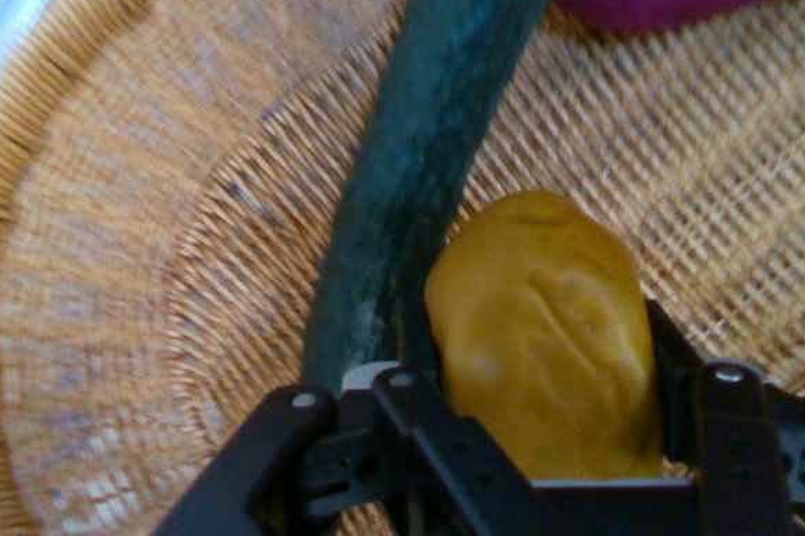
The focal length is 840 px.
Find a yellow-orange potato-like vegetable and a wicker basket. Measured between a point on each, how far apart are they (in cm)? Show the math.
Yellow-orange potato-like vegetable: pixel (535, 302), depth ≈ 15.6 cm
Wicker basket: pixel (142, 191), depth ≈ 29.9 cm
Gap across the image ≈ 11.4 cm
Depth gap = 29.9 - 15.6 = 14.3 cm
Straight-line distance = sqrt(gap across the image^2 + depth gap^2) = sqrt(11.4^2 + 14.3^2) = 18.3 cm
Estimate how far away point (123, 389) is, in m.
0.298
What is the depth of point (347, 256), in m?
0.252
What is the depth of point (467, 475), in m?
0.103
